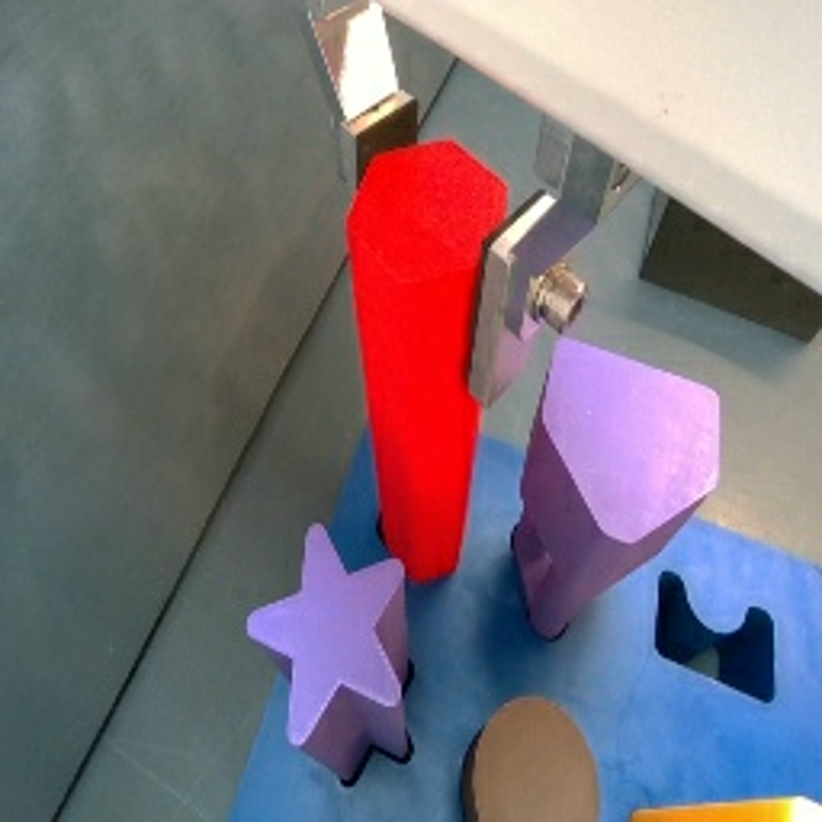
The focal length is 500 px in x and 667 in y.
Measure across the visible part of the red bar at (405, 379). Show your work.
True span ≈ 13.2 cm
Edge pixels: (385, 540), (436, 145)
Span in pixels = sqrt((436 - 385)^2 + (540 - 145)^2) = 398 px
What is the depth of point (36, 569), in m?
0.241
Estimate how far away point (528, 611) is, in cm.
22.9
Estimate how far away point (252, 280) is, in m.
0.329
